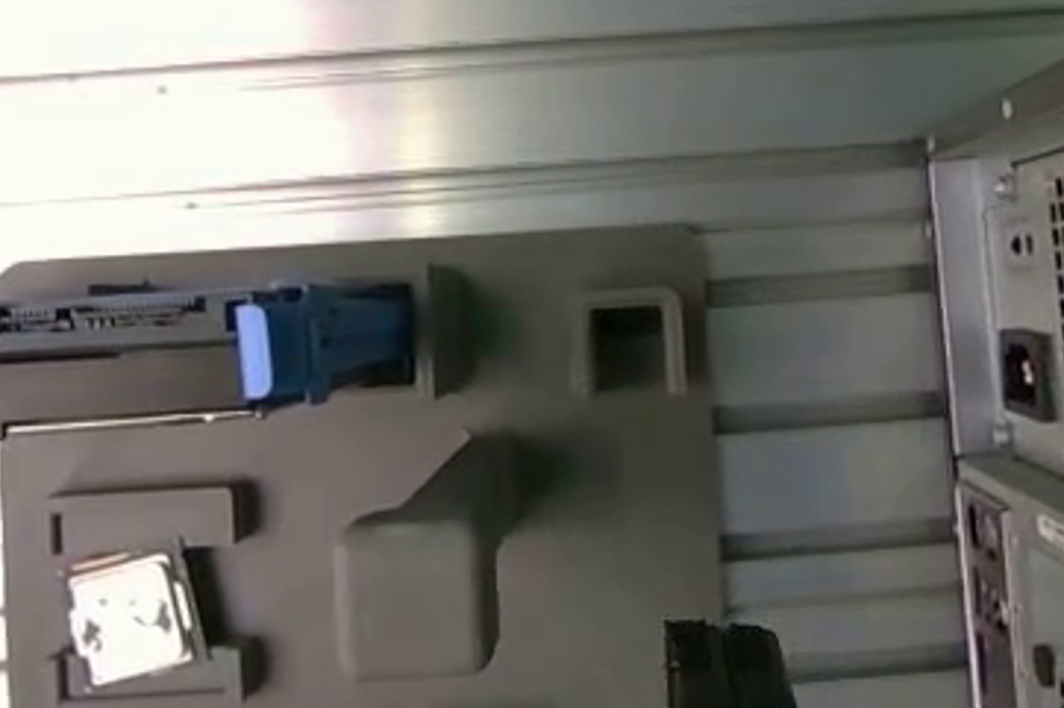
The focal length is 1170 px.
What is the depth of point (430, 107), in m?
0.368
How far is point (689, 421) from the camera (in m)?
0.360
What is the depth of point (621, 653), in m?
0.356
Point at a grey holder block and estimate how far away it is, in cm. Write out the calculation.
Location: (418, 597)
Opposite edges: (336, 559), (495, 559)
Size in pixels = 495 - 336 = 159 px
Real size ≈ 3.0 cm
Depth = focal length * real size / size in pixels = 1170 * 3.0 / 159 = 22.1 cm
